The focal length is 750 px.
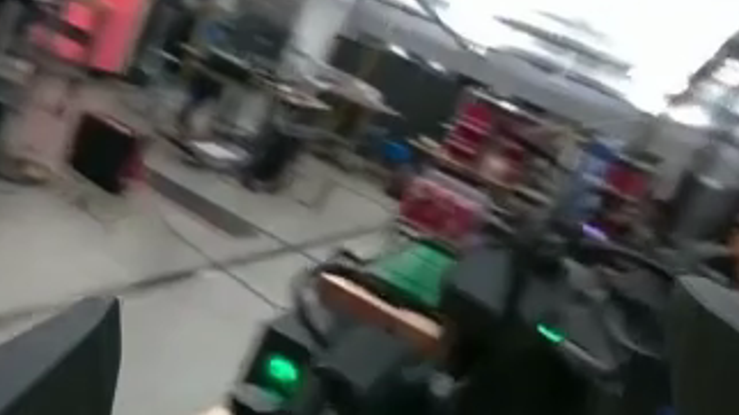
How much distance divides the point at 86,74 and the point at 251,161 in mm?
1472

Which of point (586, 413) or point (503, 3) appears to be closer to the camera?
point (586, 413)

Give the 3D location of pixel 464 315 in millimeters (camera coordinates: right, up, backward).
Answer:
(47, -55, -389)

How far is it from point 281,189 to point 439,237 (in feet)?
13.480

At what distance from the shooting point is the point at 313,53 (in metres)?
5.854

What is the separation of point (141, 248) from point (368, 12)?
2776 mm

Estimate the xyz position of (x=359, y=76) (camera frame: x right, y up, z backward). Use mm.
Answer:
(-96, 1034, -5916)

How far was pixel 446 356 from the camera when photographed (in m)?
0.397

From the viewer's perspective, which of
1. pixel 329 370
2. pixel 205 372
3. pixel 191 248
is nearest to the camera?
pixel 329 370

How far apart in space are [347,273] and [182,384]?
121.9 cm

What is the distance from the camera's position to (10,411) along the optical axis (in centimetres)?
6.7

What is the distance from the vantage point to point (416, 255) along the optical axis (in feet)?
7.617

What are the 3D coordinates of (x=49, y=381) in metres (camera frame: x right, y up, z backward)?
(-0.034, -0.019, -0.076)

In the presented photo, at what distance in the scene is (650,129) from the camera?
17.355ft

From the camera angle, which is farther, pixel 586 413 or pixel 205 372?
pixel 205 372

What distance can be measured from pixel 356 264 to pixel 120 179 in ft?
9.805

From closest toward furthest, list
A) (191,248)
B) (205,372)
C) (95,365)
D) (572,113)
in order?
(95,365) → (205,372) → (191,248) → (572,113)

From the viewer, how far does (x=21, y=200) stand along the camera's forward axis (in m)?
3.803

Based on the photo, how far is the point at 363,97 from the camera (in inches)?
234.58

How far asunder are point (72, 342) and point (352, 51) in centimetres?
591.7

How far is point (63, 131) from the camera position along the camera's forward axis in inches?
195.70

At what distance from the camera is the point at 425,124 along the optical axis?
236.21 inches

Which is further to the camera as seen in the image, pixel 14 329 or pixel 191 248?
pixel 191 248
